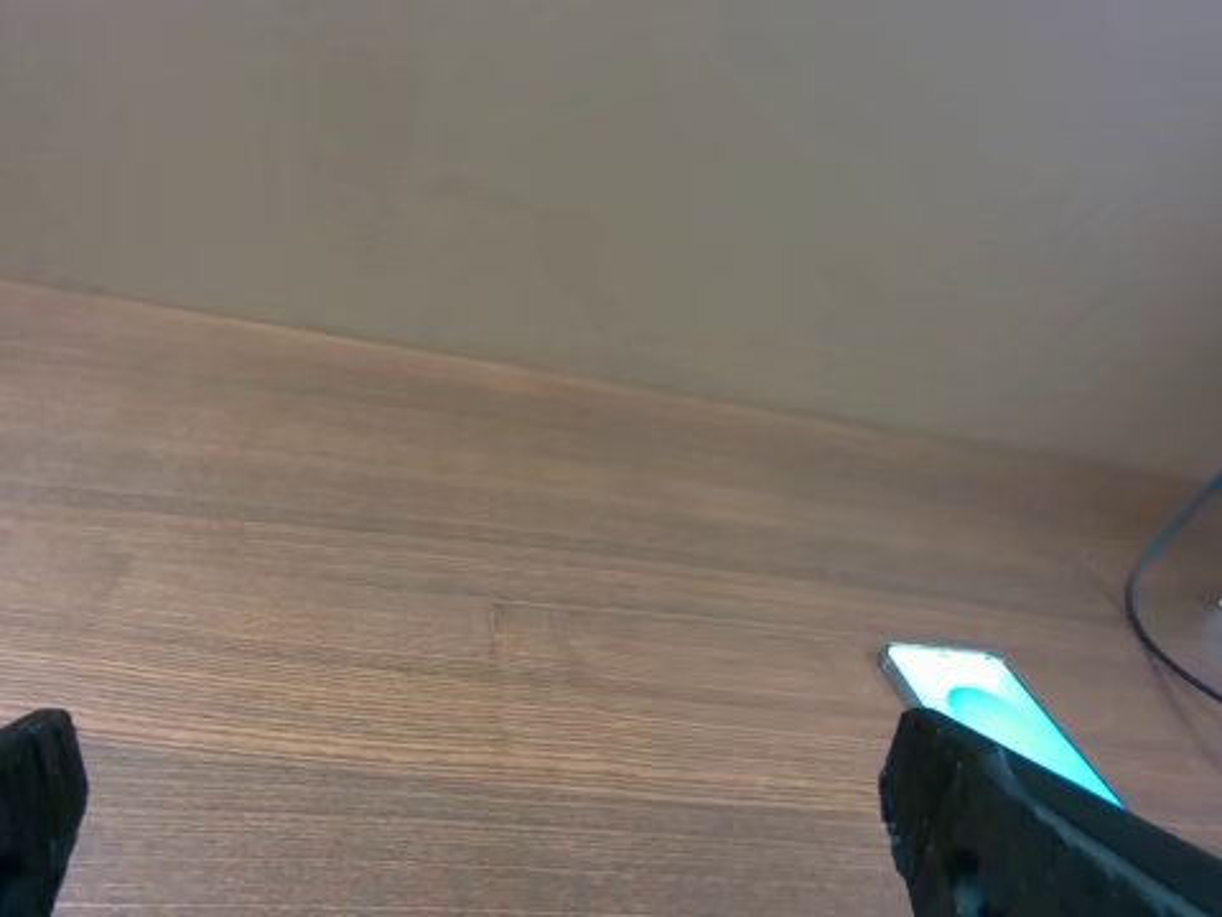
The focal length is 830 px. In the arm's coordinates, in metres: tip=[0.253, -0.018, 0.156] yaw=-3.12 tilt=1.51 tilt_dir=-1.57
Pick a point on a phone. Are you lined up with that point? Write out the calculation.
Phone: at (961, 683)
Where the gripper would land, going straight down: below the picture
Offset right in the picture ≈ 0.273 m
Offset up in the picture ≈ 0.227 m
Picture right, in the arm's axes = (cos(yaw), sin(yaw)) = (cos(-3.12), sin(-3.12)) = (-1.000, -0.022)
Picture up, in the arm's axes = (-sin(yaw), cos(yaw)) = (0.022, -1.000)
Move = offset right * picture right + offset up * picture up = 0.273 * (-1.000, -0.022) + 0.227 * (0.022, -1.000) = (-0.268, -0.233) m
Target = tip + move = (0.253, -0.018) + (-0.268, -0.233) = (-0.015, -0.251) m
Length of the move = sqrt((-0.268)^2 + (-0.233)^2) = 0.355 m
Lined up (within 0.02 m)? 0.355 >= 0.02, so no
